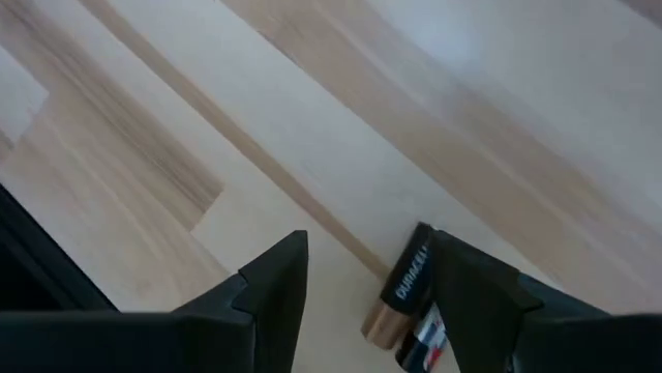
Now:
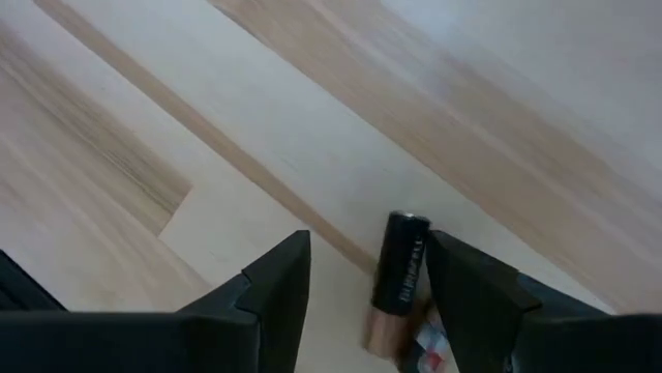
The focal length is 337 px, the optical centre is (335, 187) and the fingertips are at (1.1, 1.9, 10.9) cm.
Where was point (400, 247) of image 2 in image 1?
[407, 251]
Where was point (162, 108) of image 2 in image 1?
[201, 115]
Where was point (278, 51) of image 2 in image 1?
[309, 72]
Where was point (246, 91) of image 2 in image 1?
[276, 105]
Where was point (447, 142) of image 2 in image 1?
[456, 161]
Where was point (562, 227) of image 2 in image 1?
[559, 247]
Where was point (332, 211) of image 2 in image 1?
[348, 216]
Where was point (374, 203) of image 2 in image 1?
[386, 211]
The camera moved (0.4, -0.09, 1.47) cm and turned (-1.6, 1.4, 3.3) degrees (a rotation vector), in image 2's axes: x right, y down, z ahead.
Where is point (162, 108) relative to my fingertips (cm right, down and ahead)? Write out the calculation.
In image 1: (201, 115)
Lens distortion: small
With the camera's turn undone = (201, 115) rotated by (1.6, -1.4, -3.3) degrees = (186, 113)
Disparity in x = 186 − 162 = 24 px
Pixels from centre = 186 − 335 = -149 px
Depth = (focal length × move right − pixels from centre × move ahead) / disparity = (337 × 0.4 − (-149) × 1.47) / 24 = (134.8 − (-219.03)) / 24 = 353.83 / 24 = 14.7 cm
Right of the camera = (x − centre x) × depth / focal length = (162 − 335) × 14.7 / 337 = -7.5 cm
Down from the camera = (y − centre y) × depth / focal length = (108 − 187) × 14.7 / 337 = -3.4 cm
Offset = (right, down, depth) − fingertips = (-7.5, -3.4, 14.7) − (1.1, 1.9, 10.9) = (-8.6, -5.3, 3.8) cm
If I closed now, would that point be between the fingertips? no
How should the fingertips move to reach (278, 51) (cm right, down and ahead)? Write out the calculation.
In image 1: (309, 72)
Lens distortion: small
With the camera's turn undone = (309, 72) rotated by (1.6, -1.4, -3.3) degrees = (293, 63)
Disparity in x = 293 − 278 = 15 px
Pixels from centre = 293 − 335 = -42 px
Depth = (focal length × move right − pixels from centre × move ahead) / disparity = (337 × 0.4 − (-42) × 1.47) / 15 = (134.8 − (-61.74)) / 15 = 196.54 / 15 = 13.1 cm
Right of the camera = (x − centre x) × depth / focal length = (278 − 335) × 13.1 / 337 = -2.2 cm
Down from the camera = (y − centre y) × depth / focal length = (51 − 187) × 13.1 / 337 = -5.3 cm
Offset = (right, down, depth) − fingertips = (-2.2, -5.3, 13.1) − (1.1, 1.9, 10.9) = (-3.3, -7.2, 2.2) cm
If I closed now, would that point be between the fingertips? no
